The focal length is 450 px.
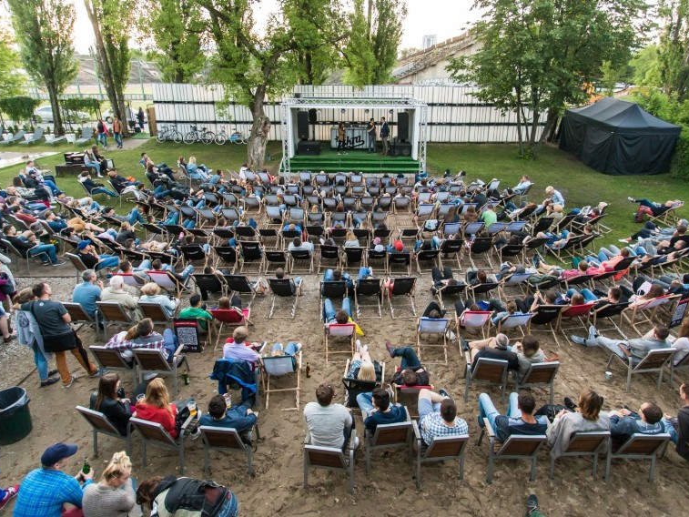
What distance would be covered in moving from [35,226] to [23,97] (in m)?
23.6

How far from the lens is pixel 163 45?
17.9m

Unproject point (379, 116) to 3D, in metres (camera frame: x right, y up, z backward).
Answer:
(1.92, 7.71, -24.59)

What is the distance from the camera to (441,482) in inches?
196

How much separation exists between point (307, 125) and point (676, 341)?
711 inches

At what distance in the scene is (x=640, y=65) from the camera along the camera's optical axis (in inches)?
1684

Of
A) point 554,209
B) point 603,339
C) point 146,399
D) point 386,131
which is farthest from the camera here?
point 386,131

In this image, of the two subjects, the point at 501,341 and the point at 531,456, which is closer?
the point at 531,456

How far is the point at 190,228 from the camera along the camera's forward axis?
1107cm

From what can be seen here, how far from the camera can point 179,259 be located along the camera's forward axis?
10.1 m

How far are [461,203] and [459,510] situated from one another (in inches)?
366

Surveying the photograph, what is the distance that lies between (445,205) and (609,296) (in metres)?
5.57

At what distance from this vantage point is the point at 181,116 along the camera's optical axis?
24.9m

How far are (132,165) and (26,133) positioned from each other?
12.4 meters

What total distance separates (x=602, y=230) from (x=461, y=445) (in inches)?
401

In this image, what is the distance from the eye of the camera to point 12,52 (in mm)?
27832

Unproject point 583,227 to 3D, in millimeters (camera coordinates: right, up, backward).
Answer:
(6103, 802, -11580)

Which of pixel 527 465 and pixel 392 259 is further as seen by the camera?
pixel 392 259

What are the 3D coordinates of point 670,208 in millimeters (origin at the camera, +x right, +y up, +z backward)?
(9081, 1383, -12655)

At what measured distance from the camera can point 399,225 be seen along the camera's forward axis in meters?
13.3

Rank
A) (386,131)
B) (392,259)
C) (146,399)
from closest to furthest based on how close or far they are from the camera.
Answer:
1. (146,399)
2. (392,259)
3. (386,131)

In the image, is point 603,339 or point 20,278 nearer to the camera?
point 603,339

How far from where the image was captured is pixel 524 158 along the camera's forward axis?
21.5m
